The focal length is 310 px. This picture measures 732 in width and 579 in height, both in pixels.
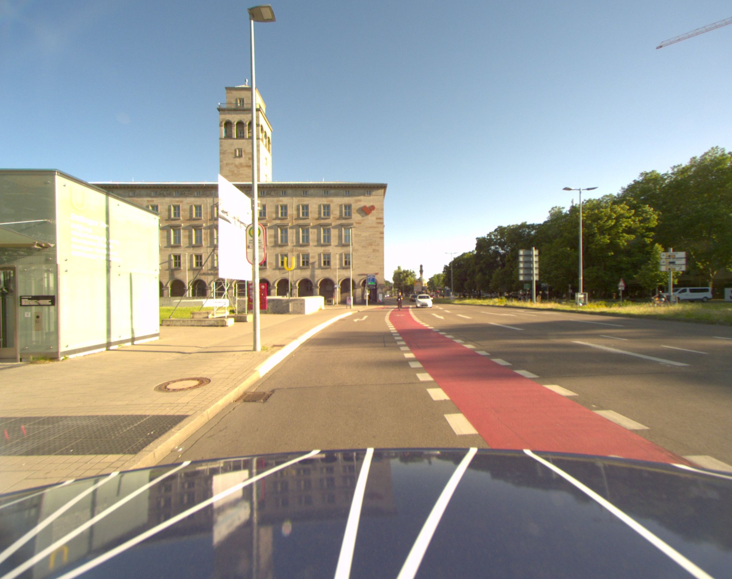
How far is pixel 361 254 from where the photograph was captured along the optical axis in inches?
2035

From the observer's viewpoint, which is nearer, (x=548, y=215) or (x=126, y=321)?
(x=126, y=321)

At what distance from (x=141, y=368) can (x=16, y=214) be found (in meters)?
4.30

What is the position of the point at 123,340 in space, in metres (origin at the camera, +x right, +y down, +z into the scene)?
(-6.85, 1.44, 8.74)

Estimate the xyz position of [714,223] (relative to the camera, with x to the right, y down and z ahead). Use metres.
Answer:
(53.74, -10.11, 46.29)

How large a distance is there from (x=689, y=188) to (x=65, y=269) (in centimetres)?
7748

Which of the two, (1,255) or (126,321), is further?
(126,321)

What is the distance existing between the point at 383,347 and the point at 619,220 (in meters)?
62.3

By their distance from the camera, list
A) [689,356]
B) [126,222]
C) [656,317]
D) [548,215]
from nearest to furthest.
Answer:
[689,356] < [126,222] < [656,317] < [548,215]

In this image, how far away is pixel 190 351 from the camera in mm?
8860

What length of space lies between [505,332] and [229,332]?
11.1 metres

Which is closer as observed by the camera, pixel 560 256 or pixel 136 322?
pixel 136 322

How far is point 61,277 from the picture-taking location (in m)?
6.94

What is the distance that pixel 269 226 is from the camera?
5160cm

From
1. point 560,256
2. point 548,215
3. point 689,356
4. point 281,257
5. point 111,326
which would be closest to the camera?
point 689,356

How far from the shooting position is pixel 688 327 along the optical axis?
423 inches

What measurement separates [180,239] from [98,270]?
50.1 m

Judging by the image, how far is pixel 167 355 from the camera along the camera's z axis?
8170mm

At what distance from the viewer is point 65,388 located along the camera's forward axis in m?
5.34

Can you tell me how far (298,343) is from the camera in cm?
979

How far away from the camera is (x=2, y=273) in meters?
7.37

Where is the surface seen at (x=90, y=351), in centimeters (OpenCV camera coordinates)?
(-682, 153, 765)

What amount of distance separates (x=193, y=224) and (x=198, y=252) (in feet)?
15.7
